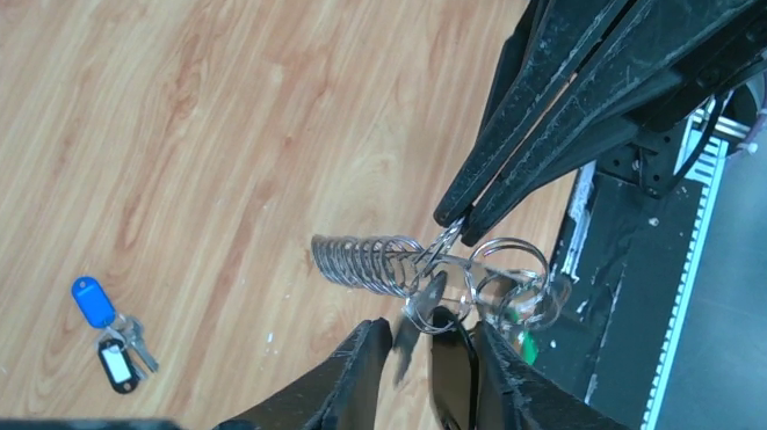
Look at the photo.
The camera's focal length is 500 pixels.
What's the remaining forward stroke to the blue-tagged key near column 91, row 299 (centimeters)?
16.5 cm.
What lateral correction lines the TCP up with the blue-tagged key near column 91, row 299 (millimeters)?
Left: 285 mm.
